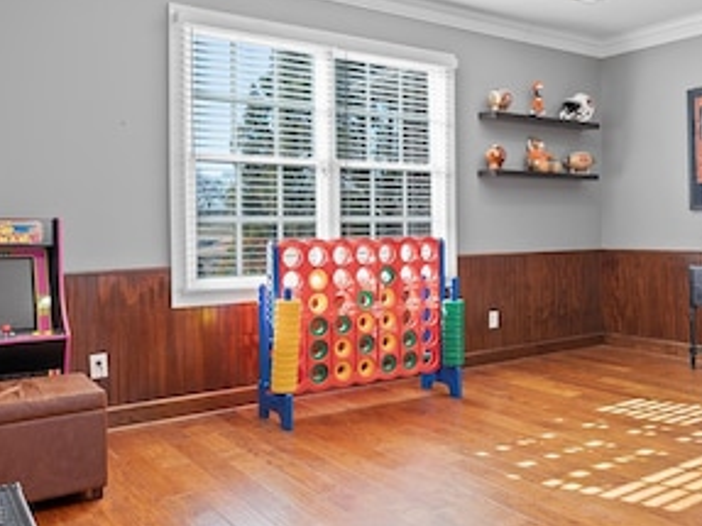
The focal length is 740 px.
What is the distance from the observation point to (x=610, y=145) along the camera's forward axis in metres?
6.13

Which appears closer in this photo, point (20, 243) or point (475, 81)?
point (20, 243)

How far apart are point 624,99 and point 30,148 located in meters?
4.46

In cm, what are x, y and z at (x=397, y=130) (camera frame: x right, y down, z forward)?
(34, -94, 517)

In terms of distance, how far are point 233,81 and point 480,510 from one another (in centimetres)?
289

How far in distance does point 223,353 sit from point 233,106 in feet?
4.79

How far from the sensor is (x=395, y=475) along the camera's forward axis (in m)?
3.26

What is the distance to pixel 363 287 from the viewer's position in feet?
14.6

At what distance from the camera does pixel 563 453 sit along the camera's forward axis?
11.2 ft

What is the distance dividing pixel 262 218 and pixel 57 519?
83.9 inches

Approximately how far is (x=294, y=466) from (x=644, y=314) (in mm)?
3615

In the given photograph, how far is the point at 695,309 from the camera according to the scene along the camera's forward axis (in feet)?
17.2

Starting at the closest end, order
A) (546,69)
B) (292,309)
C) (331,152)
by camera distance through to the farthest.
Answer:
(292,309), (331,152), (546,69)

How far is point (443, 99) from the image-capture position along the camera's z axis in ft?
17.4

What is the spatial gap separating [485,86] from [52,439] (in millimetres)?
3820

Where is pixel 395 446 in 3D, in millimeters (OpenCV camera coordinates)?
(235, 885, 3694)

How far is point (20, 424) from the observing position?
10.1 feet

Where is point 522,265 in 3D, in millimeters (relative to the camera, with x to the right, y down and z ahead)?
(1375, 13, 5766)

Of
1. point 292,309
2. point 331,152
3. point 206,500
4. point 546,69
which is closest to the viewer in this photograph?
point 206,500

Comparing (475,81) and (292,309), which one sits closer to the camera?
(292,309)

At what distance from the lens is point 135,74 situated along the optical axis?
4227mm

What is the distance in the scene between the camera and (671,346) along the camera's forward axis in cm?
565
